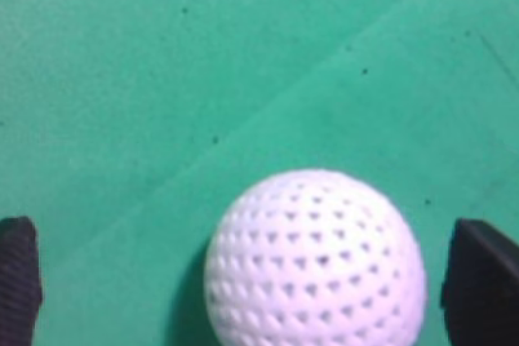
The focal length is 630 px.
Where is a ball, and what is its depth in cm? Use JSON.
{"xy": [315, 285], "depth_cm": 9.8}
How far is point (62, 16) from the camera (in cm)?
12.9
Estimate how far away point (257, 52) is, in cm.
13.7
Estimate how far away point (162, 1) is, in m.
0.132
